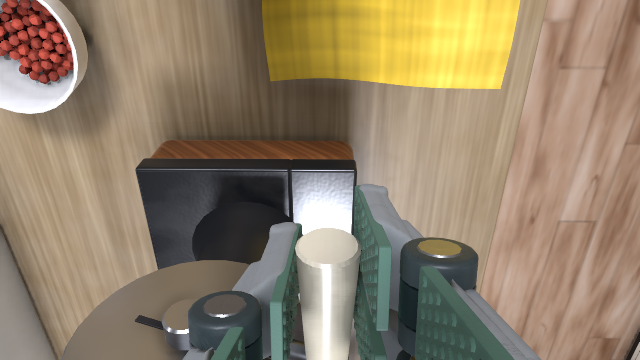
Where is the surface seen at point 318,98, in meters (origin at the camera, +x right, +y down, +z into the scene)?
(-0.001, -0.072, 0.391)

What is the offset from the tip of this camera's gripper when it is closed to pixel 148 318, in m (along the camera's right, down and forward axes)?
(-0.089, 0.033, 0.051)

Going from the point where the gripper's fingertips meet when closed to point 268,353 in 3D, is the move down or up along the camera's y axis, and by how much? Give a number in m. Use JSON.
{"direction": "down", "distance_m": 0.019}

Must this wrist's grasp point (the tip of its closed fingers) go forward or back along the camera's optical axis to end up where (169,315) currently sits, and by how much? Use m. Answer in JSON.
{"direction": "forward", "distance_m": 0.036}

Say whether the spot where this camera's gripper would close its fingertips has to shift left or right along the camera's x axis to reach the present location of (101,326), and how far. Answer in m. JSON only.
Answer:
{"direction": "left", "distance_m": 0.111}

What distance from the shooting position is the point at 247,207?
0.36 meters

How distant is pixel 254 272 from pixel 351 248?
0.04 meters

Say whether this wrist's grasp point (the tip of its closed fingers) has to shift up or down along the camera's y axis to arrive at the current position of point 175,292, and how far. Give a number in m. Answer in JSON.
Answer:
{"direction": "down", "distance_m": 0.024}

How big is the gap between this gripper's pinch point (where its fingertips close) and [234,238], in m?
0.18

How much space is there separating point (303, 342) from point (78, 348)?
0.11 m

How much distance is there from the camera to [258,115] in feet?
1.31

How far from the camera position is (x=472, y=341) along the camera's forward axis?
0.08 metres

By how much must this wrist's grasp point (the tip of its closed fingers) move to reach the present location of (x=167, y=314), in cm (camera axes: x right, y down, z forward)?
(-7.5, 2.7, 3.7)

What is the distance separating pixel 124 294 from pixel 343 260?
0.15 m

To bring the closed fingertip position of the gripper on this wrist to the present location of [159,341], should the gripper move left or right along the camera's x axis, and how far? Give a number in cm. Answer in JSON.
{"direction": "left", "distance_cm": 8.0}

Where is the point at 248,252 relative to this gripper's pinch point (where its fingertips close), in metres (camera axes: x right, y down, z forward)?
(-0.055, 0.017, 0.154)

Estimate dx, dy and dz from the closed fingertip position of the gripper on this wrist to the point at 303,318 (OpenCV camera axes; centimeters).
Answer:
(-1.0, 1.7, 0.1)

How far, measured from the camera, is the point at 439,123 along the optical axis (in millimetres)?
400

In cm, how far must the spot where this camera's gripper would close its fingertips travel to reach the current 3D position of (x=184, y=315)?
8.0

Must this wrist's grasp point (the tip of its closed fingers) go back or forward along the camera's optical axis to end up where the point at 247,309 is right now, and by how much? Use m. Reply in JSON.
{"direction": "back", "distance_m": 0.052}
